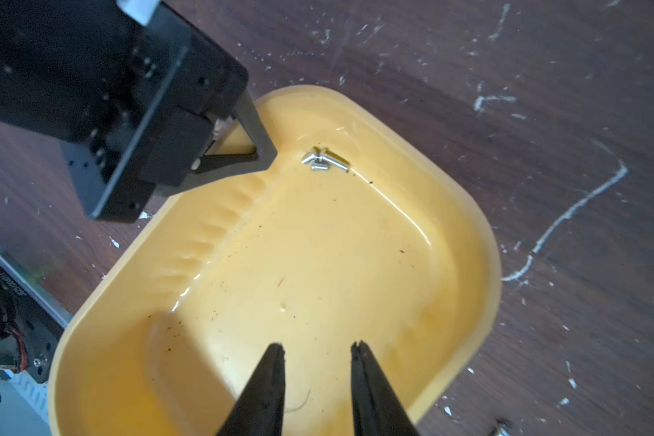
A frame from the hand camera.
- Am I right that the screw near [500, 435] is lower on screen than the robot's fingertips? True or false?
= True
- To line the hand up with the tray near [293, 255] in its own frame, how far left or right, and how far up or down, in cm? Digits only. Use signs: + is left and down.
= (+1.7, +3.8)
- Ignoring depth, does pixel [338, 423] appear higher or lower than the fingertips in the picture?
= Lower
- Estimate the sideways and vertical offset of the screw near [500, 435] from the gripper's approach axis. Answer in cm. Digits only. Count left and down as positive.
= (-13.1, +12.8)
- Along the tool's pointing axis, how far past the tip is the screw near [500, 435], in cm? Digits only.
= 4.2
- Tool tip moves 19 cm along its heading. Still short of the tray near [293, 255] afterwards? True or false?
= False
